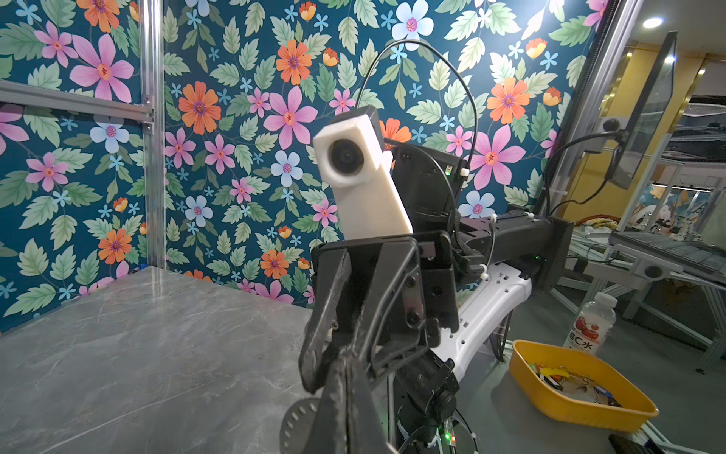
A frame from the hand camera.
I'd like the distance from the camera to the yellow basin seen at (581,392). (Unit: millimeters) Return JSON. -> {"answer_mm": 577}
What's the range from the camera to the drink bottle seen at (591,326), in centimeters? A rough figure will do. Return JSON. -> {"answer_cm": 66}
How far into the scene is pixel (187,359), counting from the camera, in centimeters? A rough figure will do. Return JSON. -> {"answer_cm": 48}
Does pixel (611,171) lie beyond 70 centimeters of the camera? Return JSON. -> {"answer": false}
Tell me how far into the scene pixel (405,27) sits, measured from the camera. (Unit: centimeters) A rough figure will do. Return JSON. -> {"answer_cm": 56}
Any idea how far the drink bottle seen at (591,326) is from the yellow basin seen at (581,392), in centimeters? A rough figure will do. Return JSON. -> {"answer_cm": 17}
